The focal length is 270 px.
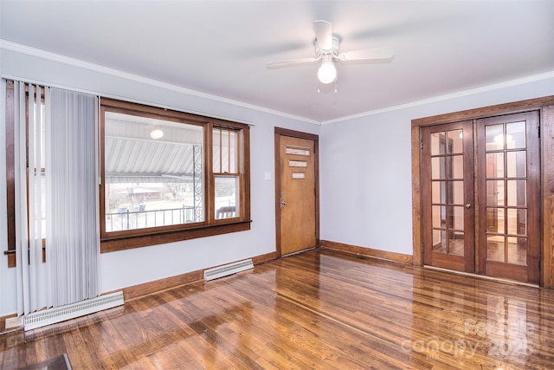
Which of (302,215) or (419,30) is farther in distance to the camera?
(302,215)

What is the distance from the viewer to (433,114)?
4.03m

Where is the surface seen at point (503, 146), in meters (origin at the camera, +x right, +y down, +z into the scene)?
(2.93, -0.49, 3.50)

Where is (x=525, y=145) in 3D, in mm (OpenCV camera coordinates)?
(3079, -494, 3365)

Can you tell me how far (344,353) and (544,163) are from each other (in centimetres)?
326

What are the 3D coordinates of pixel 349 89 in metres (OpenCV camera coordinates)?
(0.95, -1.26, 3.58)

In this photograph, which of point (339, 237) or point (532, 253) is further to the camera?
point (339, 237)

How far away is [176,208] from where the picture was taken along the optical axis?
12.0ft

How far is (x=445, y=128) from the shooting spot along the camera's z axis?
12.9 ft

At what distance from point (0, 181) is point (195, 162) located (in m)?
1.93

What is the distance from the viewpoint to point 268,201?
4547 millimetres

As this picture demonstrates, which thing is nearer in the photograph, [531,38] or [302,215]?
[531,38]

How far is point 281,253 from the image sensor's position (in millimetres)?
4738

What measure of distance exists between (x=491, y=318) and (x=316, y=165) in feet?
11.5

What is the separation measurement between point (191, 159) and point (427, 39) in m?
3.02

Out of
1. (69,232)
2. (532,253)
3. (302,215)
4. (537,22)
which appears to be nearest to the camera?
(537,22)

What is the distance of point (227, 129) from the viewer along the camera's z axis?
4.05 meters

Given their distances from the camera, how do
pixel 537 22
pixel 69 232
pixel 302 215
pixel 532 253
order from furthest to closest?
pixel 302 215 > pixel 532 253 > pixel 69 232 > pixel 537 22

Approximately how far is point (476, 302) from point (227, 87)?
3.78 meters

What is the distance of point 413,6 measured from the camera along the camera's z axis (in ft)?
6.32

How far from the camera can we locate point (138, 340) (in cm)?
225

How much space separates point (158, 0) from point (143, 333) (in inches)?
103

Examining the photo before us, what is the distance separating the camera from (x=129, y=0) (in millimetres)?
1865
